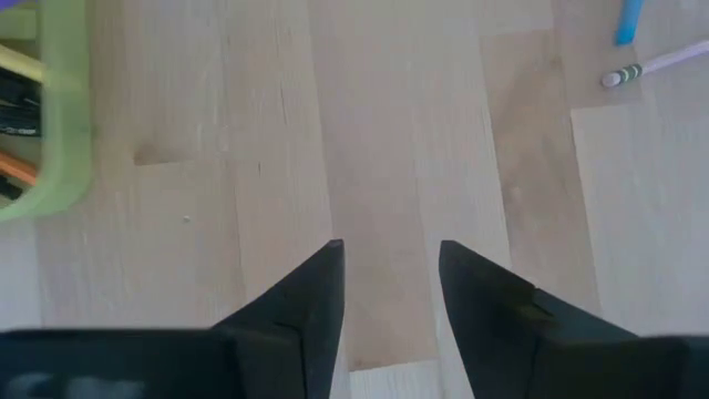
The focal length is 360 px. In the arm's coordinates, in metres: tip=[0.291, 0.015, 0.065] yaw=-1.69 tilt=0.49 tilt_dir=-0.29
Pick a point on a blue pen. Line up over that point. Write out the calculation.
Blue pen: pixel (624, 23)
Spot straight below the gripper: (360, 255)
Gap right in the image ≈ 0.158 m
Gap up in the image ≈ 0.137 m
Image right, in the arm's axes = (cos(yaw), sin(yaw)) = (cos(-1.69), sin(-1.69)) = (-0.119, -0.993)
Image up, in the arm's axes = (-sin(yaw), cos(yaw)) = (0.993, -0.119)
Move = gap right × image right + gap up × image up = 0.158 × (-0.119, -0.993) + 0.137 × (0.993, -0.119) = (0.117, -0.173) m
Goal = tip + move = (0.291, 0.015) + (0.117, -0.173) = (0.408, -0.158) m
Distance to move = √(0.117² + (-0.173)²) = 0.209 m
Lined up before the move (within 0.02 m)? 0.209 ≥ 0.02, so no
